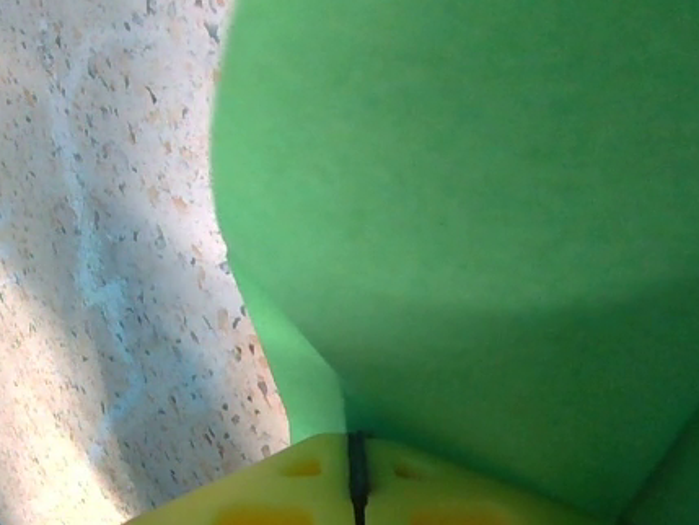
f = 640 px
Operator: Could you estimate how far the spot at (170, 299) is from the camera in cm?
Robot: Around 12.6 cm.
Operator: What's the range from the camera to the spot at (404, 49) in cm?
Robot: I'd say 6.5 cm.
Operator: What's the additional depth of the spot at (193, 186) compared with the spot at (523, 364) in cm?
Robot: The spot at (193, 186) is farther by 3.9 cm.
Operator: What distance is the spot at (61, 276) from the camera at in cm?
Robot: 16.8 cm, roughly.
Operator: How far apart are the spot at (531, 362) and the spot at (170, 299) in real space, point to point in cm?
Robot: Best guess: 8.0 cm.
